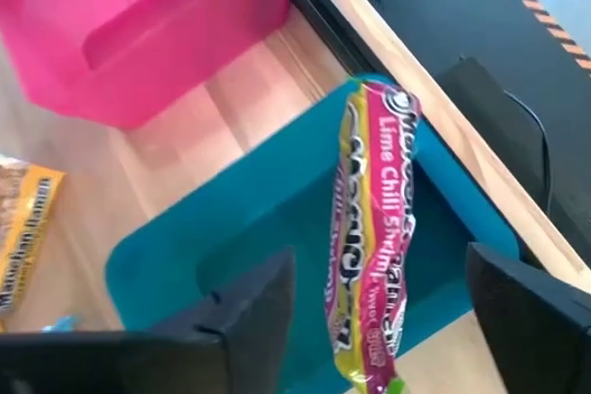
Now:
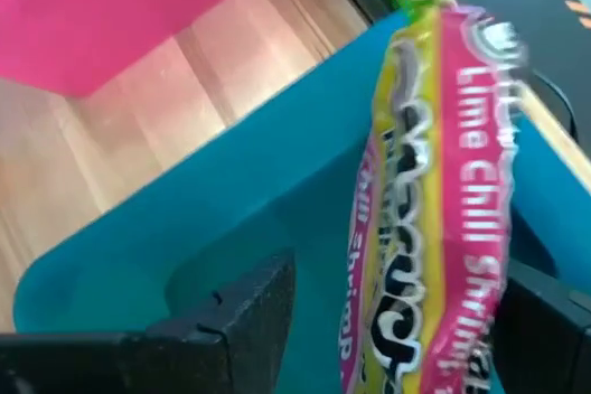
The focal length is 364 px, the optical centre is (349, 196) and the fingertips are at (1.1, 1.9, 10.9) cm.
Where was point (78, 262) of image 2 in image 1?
[134, 257]
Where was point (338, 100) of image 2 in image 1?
[324, 133]
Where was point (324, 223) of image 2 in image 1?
[314, 219]
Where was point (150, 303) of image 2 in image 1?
[187, 285]
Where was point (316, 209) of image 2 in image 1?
[308, 210]
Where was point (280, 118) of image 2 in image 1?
[283, 146]
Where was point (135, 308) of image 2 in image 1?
[177, 287]
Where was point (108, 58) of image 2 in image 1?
[154, 101]
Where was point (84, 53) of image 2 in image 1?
[138, 98]
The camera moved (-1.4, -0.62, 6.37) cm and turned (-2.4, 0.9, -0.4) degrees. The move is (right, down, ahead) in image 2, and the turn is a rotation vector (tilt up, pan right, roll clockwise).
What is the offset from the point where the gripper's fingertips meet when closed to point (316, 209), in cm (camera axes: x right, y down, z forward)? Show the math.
In image 1: (308, 210)
Lens distortion: small, but there's too little parallax to triangulate reliably
Depth by eye ~ 18.4 cm
Right of the camera = (x - centre x) * depth / focal length = (316 - 349) * 18.4 / 364 = -1.7 cm
Down from the camera = (y - centre y) * depth / focal length = (209 - 196) * 18.4 / 364 = 0.7 cm
From the fingertips = (right, down, depth) - fingertips = (-1.7, 0.7, 18.4) - (1.1, 1.9, 10.9) = (-2.8, -1.2, 7.5) cm
Between the fingers? no
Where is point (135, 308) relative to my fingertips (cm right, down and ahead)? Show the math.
In image 1: (177, 287)
Lens distortion: small
With the camera's turn undone = (177, 287) rotated by (2.4, -0.9, 0.4) degrees = (171, 270)
Disparity in y = 270 - 308 = -38 px
Pixels from centre = 270 - 196 = 74 px
Depth = (focal length * move down - pixels from centre * move ahead) / disparity = (364 * (-0.62) - 74 * 6.37) / (-38) = (-225.68 - 471.38) / (-38) = -697.06 / (-38) = 18.3 cm
Right of the camera ~ -10.9 cm
Down from the camera ~ 5.7 cm
From the fingertips = (right, down, depth) - fingertips = (-10.9, 5.7, 18.3) - (1.1, 1.9, 10.9) = (-12.0, 3.8, 7.4) cm
Between the fingers? no
